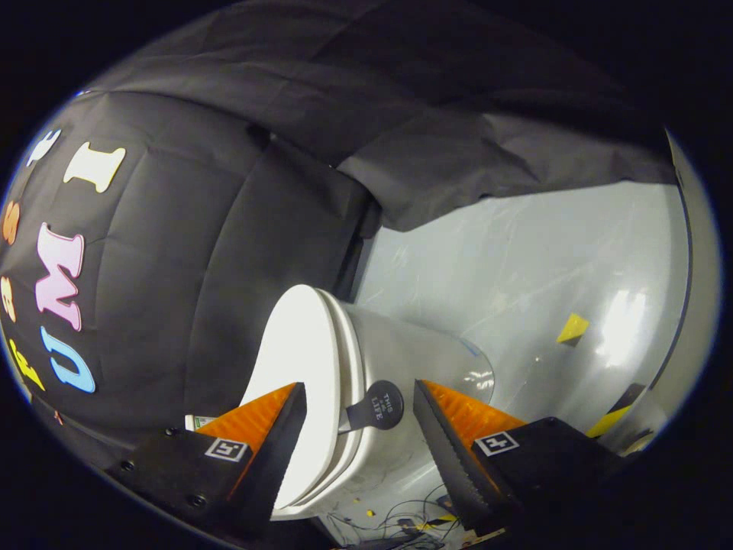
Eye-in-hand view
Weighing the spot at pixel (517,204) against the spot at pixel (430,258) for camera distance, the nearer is the spot at pixel (517,204).
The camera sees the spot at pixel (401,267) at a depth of 75.0 centimetres.
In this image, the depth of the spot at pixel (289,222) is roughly 72.6 centimetres.
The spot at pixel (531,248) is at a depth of 43.2 centimetres.
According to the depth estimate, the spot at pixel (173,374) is 59.6 centimetres from the camera.
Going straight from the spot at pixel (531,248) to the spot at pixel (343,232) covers 58.8 centimetres.
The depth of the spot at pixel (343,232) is 83.8 centimetres.
